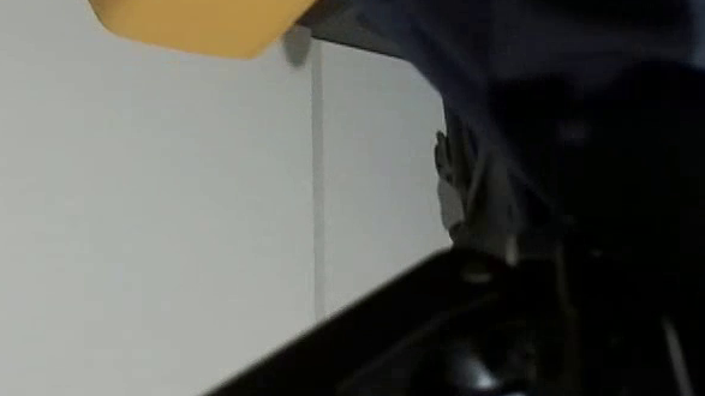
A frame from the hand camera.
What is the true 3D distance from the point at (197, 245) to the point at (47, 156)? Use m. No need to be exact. 0.4 metres
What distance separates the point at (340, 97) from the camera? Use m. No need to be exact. 2.3 metres
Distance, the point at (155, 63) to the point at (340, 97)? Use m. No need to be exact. 0.5 metres
